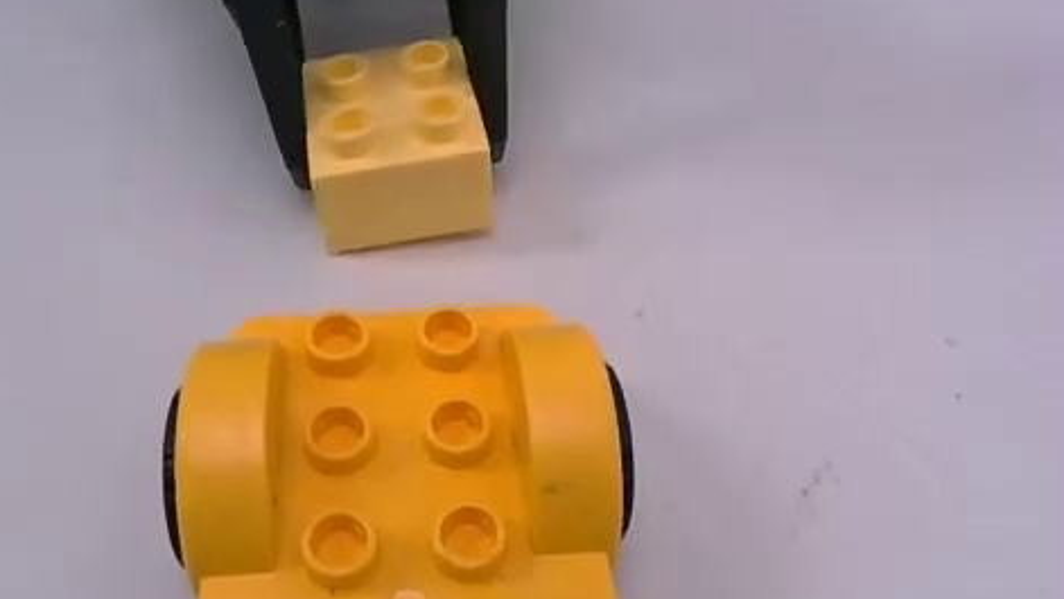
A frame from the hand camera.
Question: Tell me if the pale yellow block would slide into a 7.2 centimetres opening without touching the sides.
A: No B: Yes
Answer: B

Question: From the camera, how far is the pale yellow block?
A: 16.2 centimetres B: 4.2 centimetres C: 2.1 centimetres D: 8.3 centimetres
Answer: A

